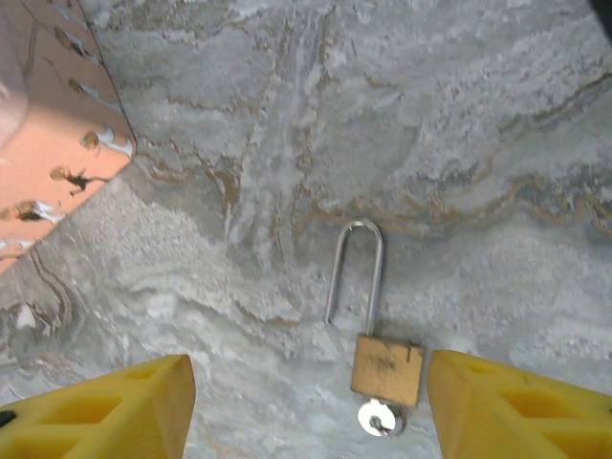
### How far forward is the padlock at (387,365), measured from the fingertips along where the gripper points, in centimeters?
5.0

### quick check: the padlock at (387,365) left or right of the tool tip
right

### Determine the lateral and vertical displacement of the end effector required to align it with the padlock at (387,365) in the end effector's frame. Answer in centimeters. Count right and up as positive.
(3.3, -5.0)

